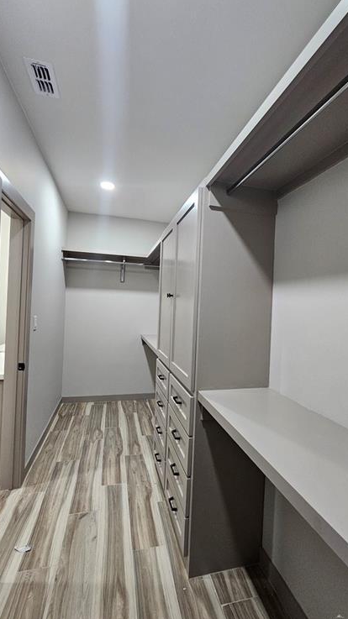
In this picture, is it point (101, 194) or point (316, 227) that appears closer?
point (316, 227)

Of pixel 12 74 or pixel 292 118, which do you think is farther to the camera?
pixel 12 74

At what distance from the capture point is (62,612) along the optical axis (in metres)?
1.17

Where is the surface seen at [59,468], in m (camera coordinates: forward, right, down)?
(2.20, -0.95, 1.31)

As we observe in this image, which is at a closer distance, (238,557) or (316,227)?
(316,227)

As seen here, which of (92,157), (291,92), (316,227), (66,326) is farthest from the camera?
(66,326)

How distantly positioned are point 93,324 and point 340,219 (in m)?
3.24

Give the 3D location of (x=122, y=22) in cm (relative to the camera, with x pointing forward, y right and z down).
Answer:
(112, -22, -124)

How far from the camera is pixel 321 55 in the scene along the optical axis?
0.62 meters

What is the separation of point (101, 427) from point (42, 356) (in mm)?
1080

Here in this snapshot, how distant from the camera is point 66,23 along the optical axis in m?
1.13

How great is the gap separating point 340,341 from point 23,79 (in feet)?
6.83

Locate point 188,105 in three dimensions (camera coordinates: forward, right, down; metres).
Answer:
(1.57, 0.09, -1.24)

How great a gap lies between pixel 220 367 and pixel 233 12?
155 centimetres

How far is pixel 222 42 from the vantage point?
1180 mm

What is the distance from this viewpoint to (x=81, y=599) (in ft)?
4.01

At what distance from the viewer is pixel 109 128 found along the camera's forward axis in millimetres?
1813

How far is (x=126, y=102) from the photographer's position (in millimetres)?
1570

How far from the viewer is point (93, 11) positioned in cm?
109

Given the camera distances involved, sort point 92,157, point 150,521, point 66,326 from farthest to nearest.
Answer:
point 66,326
point 92,157
point 150,521

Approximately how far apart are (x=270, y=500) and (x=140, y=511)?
888 mm

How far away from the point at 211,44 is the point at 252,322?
4.36 feet

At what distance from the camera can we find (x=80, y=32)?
1.17m
